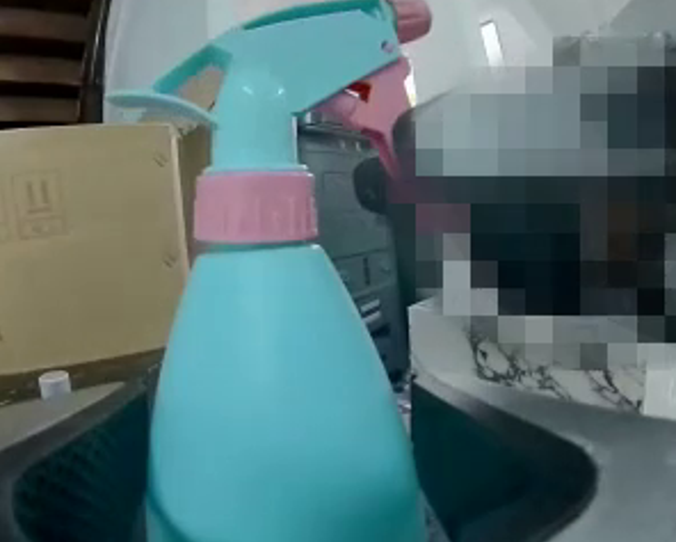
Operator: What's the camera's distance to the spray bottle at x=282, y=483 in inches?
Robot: Maybe 2 inches.
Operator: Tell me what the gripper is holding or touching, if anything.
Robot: A spray bottle is between the gripper's jaws and appears to be held by them.
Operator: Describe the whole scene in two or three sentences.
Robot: A turquoise spray bottle with pink parts stands close to the camera, between two dark gripper parts. Behind it are a cardboard box on the left, a grey unit in the middle and a white surface with dark marbling on the right. Part of the right side is hidden by pixelation.
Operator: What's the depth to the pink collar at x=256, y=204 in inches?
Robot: Roughly 3 inches.
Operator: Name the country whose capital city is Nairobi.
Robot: Nairobi is the capital of Kenya.
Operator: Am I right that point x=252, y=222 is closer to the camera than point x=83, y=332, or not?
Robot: Yes
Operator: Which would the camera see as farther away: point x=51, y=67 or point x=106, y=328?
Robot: I think point x=51, y=67.
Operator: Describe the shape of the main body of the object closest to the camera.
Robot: It is rounded and tapers from a wide lower part to a narrow neck.
